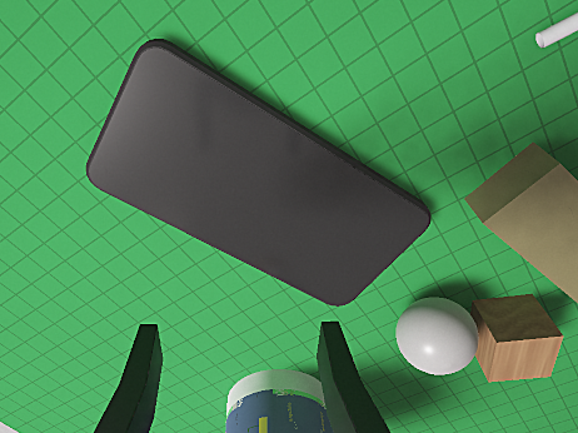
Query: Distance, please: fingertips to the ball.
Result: Distance is 12.3 centimeters.
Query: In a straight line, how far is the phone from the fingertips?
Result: 8.3 centimeters.
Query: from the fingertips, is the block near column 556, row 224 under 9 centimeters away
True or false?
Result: false
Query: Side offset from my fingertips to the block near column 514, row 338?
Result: Something like 13.7 centimeters to the right.
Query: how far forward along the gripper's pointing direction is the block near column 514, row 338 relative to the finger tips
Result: Roughly 5.4 centimeters.
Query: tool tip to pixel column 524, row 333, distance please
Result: Distance is 16.4 centimeters.
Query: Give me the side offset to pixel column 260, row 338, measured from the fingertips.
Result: Just about 1.3 centimeters to the right.
